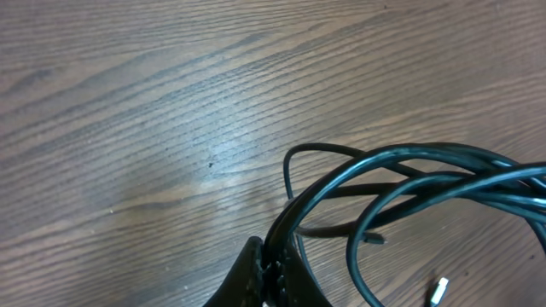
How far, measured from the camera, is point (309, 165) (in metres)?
0.276

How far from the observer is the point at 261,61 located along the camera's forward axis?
10.68 inches

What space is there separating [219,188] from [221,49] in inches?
5.14

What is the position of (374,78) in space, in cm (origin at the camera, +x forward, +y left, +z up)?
(30.9, -11.2, 8.4)

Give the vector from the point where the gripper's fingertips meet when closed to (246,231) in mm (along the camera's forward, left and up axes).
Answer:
(156, 23, -37)

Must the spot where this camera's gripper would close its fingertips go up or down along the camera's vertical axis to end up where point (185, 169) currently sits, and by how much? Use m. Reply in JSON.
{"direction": "up", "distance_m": 0.020}

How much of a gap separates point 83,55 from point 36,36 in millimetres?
34

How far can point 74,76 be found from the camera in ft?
0.729

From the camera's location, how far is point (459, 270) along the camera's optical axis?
32.1 centimetres

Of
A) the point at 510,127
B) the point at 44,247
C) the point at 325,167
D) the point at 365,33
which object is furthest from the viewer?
the point at 510,127

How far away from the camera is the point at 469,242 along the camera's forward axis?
32.9cm

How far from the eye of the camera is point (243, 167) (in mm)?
256

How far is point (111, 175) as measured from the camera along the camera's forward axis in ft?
0.733

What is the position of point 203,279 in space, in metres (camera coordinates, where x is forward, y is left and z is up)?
(0.237, 0.060, -0.108)

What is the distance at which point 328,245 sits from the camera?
0.274m

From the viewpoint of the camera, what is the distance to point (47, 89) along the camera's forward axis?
21.6 centimetres

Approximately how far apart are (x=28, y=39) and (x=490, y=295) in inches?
21.08

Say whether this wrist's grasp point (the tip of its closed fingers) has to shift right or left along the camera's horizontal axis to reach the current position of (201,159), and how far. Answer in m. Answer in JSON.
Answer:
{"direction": "left", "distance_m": 0.063}

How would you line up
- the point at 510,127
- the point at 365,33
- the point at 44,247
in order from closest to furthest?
the point at 44,247 < the point at 365,33 < the point at 510,127

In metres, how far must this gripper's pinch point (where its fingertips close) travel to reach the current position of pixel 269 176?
0.168

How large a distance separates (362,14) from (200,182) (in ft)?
0.837

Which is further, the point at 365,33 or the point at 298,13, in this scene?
the point at 365,33

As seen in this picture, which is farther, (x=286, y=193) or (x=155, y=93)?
(x=286, y=193)

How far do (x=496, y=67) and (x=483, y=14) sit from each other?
0.074 meters

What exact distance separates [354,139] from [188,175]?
6.78 inches

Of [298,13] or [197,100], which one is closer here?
[197,100]

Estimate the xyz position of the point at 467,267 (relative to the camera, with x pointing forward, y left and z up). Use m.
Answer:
(0.325, -0.229, -0.135)
